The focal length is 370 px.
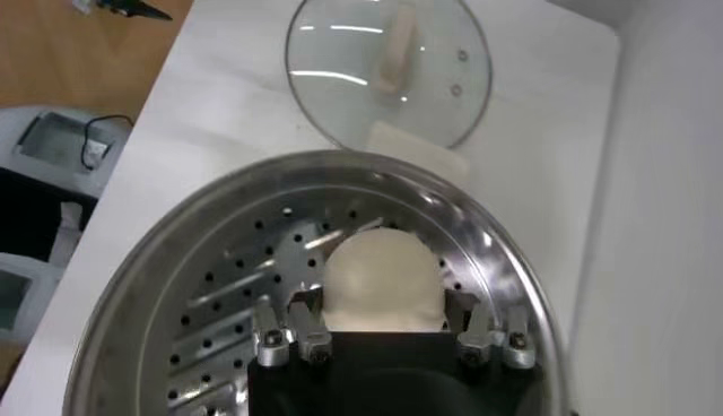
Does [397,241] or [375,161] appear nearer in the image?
[397,241]

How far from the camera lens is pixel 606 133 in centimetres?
53.6

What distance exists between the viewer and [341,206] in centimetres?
31.3

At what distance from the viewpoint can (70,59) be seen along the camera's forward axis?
1.151m

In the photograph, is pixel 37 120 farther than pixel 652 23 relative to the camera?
Yes

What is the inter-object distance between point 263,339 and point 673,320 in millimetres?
402

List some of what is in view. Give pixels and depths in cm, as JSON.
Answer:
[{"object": "perforated tray", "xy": [237, 305], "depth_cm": 28.8}, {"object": "cream-white baozi", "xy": [382, 280], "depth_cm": 22.1}]

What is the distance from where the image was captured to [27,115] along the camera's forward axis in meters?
0.933

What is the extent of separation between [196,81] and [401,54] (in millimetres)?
264

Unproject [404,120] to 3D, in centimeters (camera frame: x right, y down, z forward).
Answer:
(5.2, -11.9, 49.2)

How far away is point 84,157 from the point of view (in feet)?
3.167

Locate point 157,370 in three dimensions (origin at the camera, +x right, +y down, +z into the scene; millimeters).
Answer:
(-152, 117, 269)

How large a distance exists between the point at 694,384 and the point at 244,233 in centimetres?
40.7

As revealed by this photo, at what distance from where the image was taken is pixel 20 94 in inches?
43.77

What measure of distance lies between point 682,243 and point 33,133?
1.313m

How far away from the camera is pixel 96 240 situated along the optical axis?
1.380ft

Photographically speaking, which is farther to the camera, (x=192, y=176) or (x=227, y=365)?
(x=192, y=176)

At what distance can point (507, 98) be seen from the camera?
523 millimetres
